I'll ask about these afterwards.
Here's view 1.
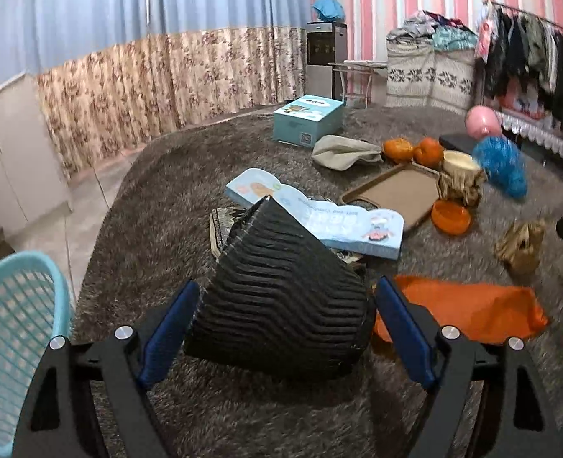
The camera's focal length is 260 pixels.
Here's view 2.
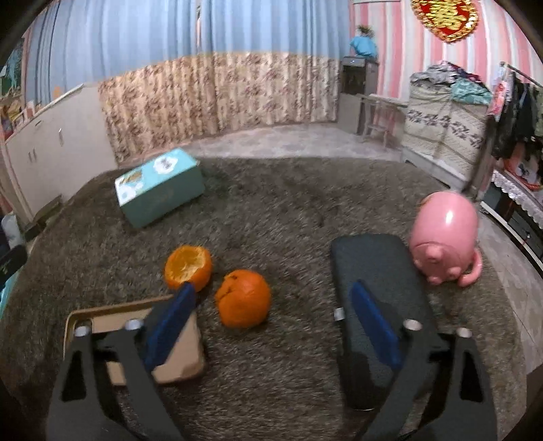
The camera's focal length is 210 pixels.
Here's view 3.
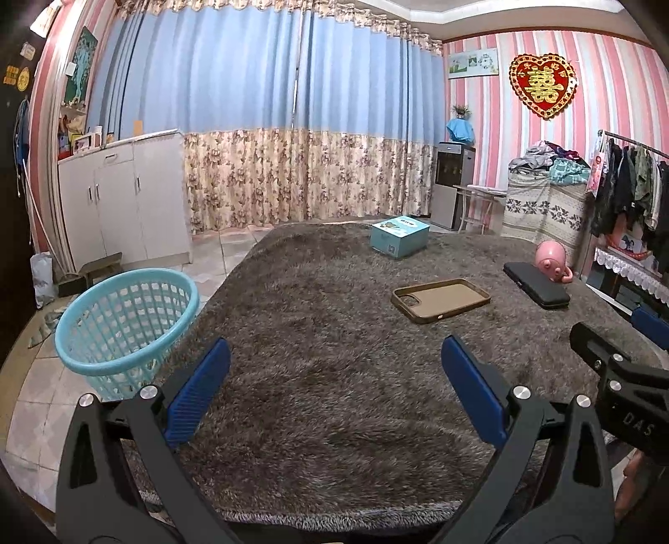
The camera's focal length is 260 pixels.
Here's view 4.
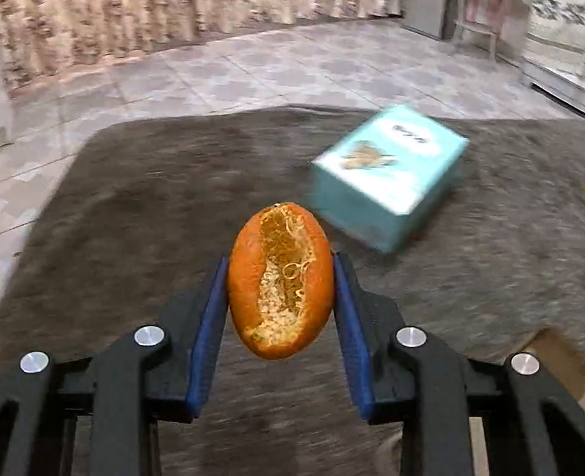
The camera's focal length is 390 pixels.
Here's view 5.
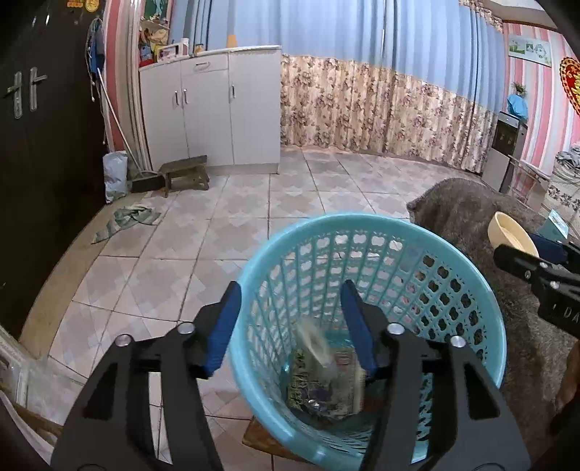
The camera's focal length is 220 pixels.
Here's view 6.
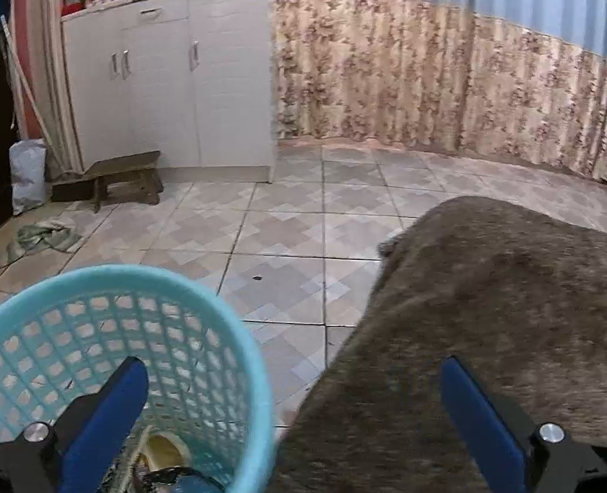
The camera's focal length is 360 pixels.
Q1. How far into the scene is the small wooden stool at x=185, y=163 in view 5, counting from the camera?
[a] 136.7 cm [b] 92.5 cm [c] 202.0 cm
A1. a

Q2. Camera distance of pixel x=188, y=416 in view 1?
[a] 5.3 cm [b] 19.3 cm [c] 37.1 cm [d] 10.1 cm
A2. d

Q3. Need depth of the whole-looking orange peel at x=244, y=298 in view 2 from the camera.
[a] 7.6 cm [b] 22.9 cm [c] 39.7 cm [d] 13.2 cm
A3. d

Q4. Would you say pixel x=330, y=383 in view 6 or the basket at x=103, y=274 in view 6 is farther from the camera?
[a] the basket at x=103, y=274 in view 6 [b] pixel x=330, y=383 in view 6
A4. a

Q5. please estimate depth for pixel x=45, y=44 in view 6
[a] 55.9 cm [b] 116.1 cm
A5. b

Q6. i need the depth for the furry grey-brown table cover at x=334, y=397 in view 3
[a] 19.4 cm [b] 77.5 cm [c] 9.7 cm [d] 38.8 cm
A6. a

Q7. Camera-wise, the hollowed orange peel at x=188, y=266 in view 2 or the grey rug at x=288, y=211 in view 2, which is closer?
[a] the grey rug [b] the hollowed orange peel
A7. b

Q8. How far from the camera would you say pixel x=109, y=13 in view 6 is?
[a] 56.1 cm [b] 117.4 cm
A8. b

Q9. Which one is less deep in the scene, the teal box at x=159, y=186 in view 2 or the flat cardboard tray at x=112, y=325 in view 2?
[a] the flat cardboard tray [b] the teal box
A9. a

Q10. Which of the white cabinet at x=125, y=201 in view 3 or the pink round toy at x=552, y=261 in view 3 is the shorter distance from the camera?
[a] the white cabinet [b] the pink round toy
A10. b

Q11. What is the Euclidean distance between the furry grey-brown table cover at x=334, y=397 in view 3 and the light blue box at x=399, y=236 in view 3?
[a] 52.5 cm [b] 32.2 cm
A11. b

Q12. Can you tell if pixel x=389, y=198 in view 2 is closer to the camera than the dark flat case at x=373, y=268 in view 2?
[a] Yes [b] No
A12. b

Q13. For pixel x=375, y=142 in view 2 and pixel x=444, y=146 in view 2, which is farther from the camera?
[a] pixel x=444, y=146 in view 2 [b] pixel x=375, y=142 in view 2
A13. b

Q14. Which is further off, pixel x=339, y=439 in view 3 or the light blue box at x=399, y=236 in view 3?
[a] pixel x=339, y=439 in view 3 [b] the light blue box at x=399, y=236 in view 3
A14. b

